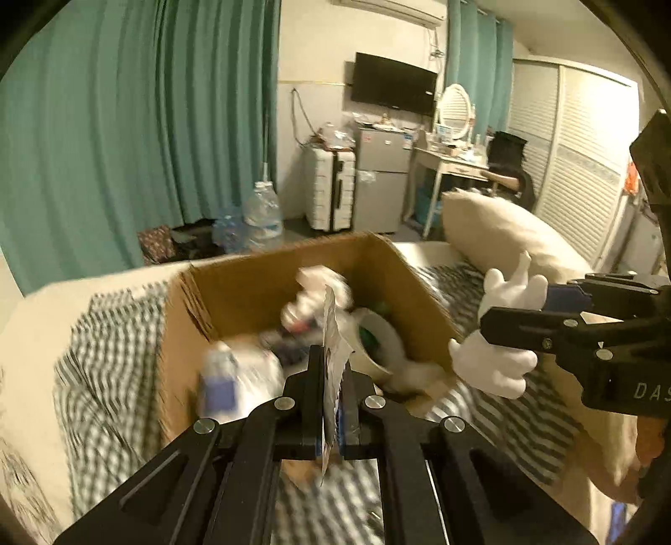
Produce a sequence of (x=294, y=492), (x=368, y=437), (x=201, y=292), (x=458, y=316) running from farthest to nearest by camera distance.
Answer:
(x=458, y=316) > (x=201, y=292) > (x=294, y=492) > (x=368, y=437)

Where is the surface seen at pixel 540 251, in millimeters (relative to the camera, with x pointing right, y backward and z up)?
(315, -297, 49)

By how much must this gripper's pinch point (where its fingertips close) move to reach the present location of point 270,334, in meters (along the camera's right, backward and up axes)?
(-0.092, -0.237, -0.040)

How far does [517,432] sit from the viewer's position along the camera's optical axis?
0.249 metres

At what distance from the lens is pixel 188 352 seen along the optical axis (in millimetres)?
242

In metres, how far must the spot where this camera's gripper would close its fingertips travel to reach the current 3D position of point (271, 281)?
0.216

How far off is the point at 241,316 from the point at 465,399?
1.100ft

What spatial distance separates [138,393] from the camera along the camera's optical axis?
26.1 cm

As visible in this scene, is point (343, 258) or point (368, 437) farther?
point (343, 258)

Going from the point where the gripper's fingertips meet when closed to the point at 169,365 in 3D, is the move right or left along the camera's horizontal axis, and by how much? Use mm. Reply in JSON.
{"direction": "left", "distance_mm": 146}

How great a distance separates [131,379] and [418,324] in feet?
1.327

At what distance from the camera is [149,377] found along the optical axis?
0.284m

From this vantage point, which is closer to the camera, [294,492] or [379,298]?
[294,492]

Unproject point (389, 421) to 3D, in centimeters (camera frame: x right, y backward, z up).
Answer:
(1.7, -7.0, -4.2)

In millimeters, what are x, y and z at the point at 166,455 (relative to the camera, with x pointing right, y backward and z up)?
(-48, -50, -50)

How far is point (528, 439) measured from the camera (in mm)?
233

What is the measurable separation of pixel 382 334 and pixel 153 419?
0.322 m

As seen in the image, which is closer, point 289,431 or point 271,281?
point 289,431

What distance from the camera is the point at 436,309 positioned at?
9.92 inches

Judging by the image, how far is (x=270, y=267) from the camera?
1.040 ft

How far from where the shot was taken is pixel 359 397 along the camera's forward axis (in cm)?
8.6

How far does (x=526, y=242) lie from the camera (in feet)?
1.055

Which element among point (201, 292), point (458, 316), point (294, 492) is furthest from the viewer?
point (458, 316)

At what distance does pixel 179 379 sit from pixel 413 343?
255 millimetres

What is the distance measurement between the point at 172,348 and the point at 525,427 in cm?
45.7

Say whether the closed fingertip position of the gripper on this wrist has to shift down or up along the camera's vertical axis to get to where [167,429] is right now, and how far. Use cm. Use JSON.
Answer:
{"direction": "down", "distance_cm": 7.4}
